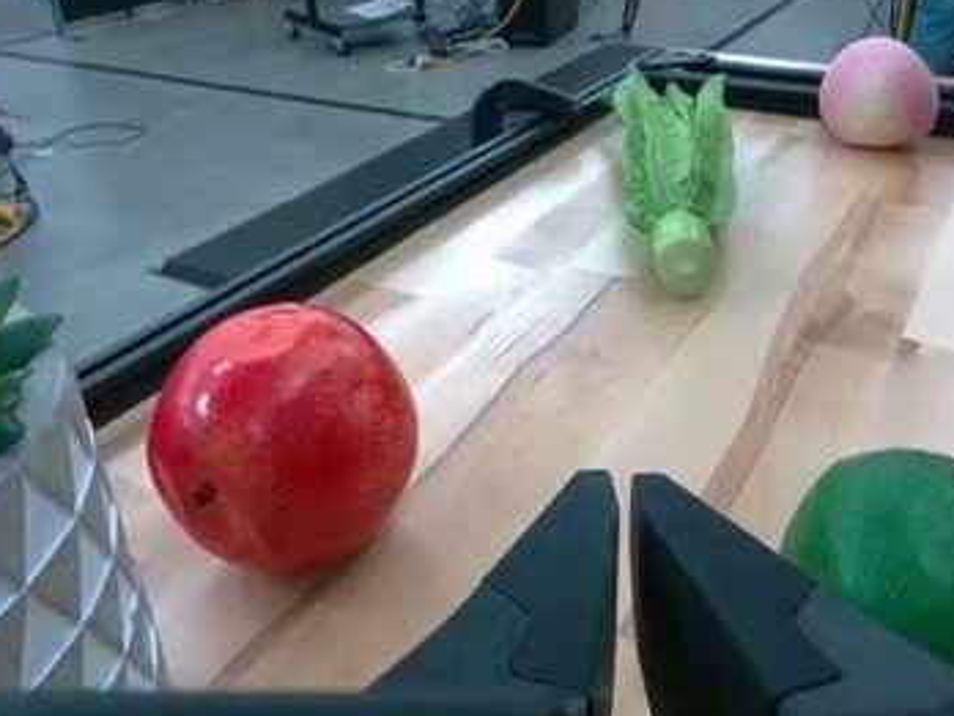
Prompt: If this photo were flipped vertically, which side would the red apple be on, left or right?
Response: Left

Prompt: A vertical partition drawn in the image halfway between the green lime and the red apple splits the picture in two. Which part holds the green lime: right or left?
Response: Right

